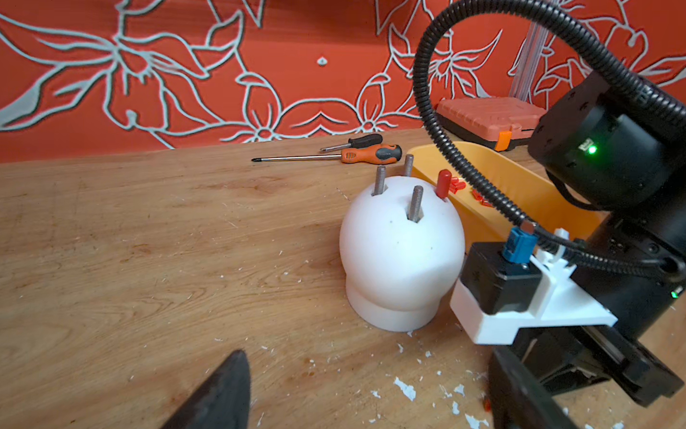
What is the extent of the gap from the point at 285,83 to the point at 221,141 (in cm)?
15.7

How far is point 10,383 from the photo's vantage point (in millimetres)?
259

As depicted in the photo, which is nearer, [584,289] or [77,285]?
[584,289]

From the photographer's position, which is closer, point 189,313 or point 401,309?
point 401,309

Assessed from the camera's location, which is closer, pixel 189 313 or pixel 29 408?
pixel 29 408

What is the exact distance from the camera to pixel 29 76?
46.1 centimetres

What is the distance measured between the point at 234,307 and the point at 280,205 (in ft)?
0.537

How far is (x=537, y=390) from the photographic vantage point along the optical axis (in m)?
0.077

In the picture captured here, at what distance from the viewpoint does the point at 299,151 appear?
23.15 inches

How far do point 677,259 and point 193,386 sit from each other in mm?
319

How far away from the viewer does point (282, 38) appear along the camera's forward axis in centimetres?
56.1

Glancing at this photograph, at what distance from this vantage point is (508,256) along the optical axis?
0.548ft

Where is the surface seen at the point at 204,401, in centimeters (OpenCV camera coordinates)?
(-3.1, 3.9, 8.1)

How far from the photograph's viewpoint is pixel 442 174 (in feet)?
0.884

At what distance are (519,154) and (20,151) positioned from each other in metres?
0.865

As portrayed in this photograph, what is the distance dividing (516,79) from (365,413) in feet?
2.952

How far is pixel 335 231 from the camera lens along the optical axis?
416 millimetres

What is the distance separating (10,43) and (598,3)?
1058 millimetres

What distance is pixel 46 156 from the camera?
51.5 cm

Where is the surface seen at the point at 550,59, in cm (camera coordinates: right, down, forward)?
(54.2, -37.9, 76.8)

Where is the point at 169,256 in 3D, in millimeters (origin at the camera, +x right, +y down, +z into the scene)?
(-182, 40, 364)

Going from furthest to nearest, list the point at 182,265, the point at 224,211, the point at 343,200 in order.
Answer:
the point at 343,200 → the point at 224,211 → the point at 182,265

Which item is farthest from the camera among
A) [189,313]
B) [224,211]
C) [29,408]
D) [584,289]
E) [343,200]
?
[343,200]
